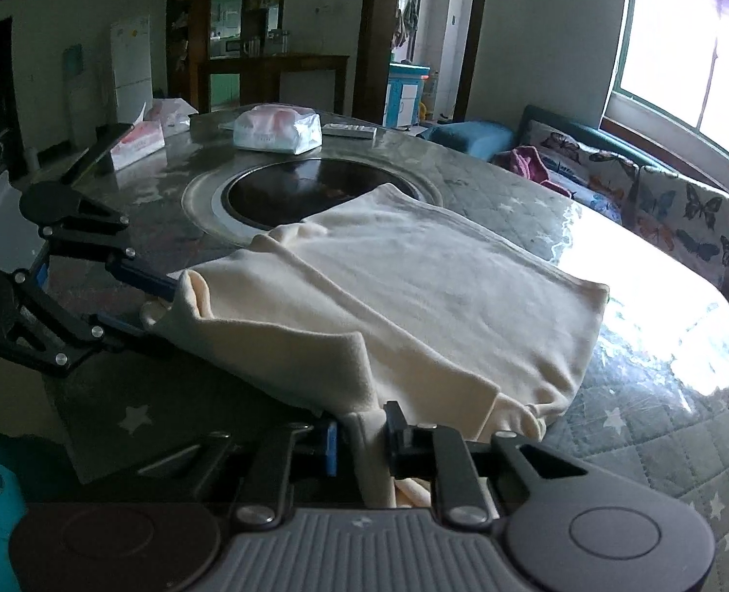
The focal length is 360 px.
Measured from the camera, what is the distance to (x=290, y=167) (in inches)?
18.98

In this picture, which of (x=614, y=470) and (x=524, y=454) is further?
(x=614, y=470)

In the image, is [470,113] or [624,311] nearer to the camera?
[624,311]

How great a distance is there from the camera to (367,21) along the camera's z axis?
6.336 feet

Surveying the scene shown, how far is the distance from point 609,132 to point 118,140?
2.30 m

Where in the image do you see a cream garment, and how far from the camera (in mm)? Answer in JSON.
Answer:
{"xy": [410, 287], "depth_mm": 277}

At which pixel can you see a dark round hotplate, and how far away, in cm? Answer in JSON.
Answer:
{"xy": [284, 190], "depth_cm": 42.2}

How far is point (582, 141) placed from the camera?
4.822 feet

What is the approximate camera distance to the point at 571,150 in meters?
1.43

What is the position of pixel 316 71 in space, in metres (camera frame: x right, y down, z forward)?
(-0.343, -1.664, 2.293)

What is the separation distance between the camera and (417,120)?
3510 millimetres

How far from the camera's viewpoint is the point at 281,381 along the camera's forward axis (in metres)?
0.15

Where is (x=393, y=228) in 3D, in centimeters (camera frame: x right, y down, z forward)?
(2.8, -6.6, 34.8)

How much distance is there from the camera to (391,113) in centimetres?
297.1

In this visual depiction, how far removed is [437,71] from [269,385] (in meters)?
4.43

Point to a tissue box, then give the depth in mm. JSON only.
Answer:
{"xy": [138, 139], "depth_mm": 483}

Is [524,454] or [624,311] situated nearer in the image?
[524,454]

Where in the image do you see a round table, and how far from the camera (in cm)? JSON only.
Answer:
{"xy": [653, 472], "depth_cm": 16.6}

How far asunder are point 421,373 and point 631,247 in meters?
0.47

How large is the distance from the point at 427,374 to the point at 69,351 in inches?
7.62

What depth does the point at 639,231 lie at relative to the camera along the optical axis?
1.32m
